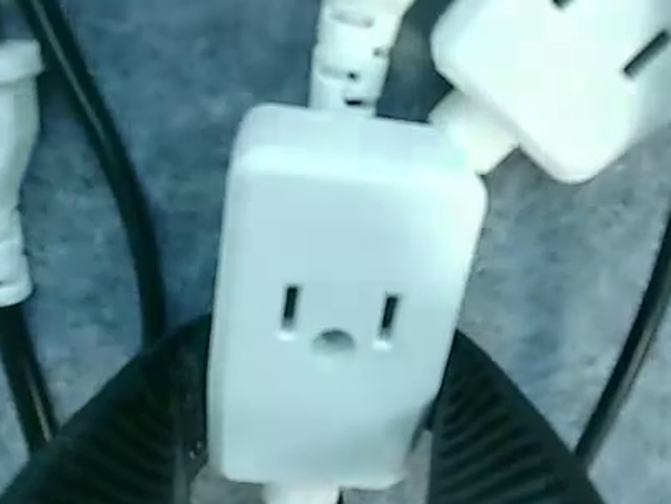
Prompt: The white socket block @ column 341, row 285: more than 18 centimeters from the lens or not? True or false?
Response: False.

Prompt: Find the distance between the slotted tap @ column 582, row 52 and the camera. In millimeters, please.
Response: About 90 millimeters.

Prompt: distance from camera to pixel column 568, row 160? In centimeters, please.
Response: About 9.6 centimeters.

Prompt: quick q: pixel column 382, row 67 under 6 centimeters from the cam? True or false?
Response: False.

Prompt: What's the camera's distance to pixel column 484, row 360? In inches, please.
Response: About 4.1 inches.

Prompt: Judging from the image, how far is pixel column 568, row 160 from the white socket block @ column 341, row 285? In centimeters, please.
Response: About 3.4 centimeters.

